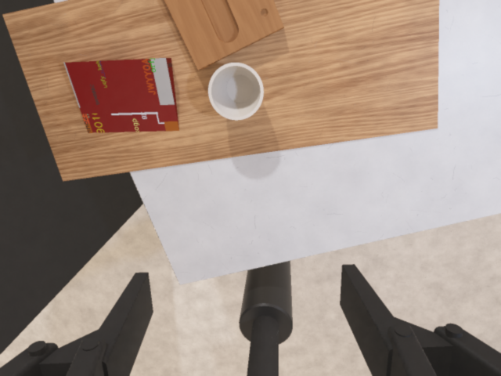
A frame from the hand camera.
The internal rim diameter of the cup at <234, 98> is 2.4 in.
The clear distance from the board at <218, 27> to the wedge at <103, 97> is 1.1 in.
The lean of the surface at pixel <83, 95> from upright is 76°.
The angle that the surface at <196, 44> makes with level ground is 0°.
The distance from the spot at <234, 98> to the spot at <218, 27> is 3.5 in.
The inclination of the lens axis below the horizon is 69°.
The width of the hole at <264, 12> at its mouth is 0.3 in.
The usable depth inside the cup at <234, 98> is 1.8 in.
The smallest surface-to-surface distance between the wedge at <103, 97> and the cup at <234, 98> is 2.4 in.
